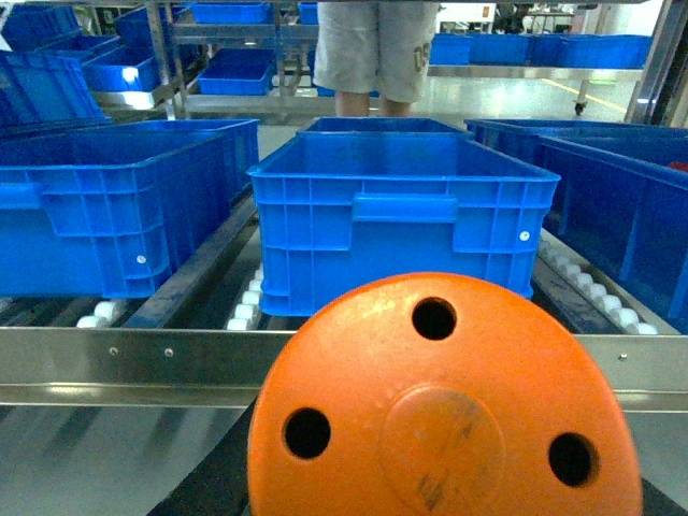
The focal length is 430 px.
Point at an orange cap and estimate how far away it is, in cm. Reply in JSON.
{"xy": [443, 409], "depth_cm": 6.9}
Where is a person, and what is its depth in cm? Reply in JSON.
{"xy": [376, 48], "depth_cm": 146.4}
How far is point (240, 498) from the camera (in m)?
0.073
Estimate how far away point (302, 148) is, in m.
0.812
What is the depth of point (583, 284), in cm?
62.7
